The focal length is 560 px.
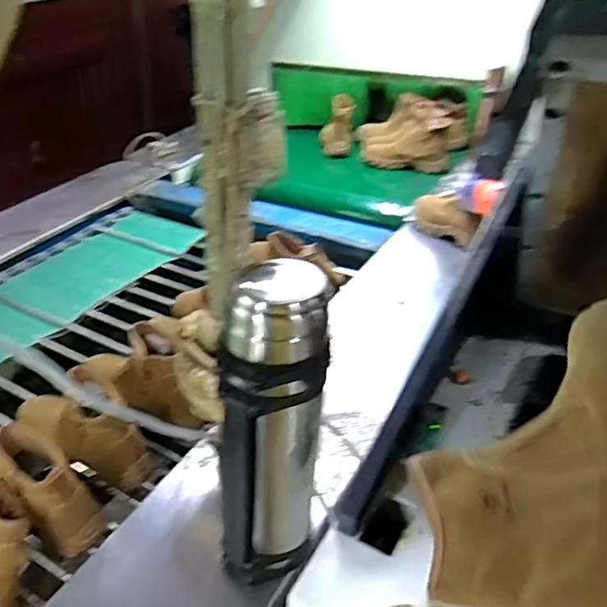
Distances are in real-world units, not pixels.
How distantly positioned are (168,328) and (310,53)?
164.3cm

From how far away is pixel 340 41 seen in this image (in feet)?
7.156

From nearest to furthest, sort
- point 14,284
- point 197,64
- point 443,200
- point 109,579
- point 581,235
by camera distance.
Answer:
point 197,64, point 109,579, point 581,235, point 14,284, point 443,200

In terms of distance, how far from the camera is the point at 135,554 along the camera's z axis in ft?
2.252

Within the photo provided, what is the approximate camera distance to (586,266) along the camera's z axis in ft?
2.566

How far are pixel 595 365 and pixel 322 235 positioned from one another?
1134 mm

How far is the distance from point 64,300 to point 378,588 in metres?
1.023

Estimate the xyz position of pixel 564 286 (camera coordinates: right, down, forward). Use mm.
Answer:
(322, -15, 794)

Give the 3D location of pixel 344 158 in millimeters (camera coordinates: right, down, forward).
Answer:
(120, -487, 2066)

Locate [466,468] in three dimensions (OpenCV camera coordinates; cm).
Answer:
(11.5, 12.2, 42.4)

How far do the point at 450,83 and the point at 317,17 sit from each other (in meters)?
0.521

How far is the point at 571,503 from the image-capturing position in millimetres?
388

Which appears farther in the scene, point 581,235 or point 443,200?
point 443,200

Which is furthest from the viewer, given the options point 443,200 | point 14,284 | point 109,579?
point 443,200

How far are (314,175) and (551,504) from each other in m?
1.702

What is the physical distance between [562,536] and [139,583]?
0.497 meters

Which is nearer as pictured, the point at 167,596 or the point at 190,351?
the point at 167,596

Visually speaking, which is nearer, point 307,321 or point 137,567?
point 307,321

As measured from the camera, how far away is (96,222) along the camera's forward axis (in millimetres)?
1632

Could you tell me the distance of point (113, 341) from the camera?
3.890ft

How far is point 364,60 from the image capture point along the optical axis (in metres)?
2.192

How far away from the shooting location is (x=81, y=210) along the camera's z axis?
1.645 metres

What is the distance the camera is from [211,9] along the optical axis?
21.75 inches
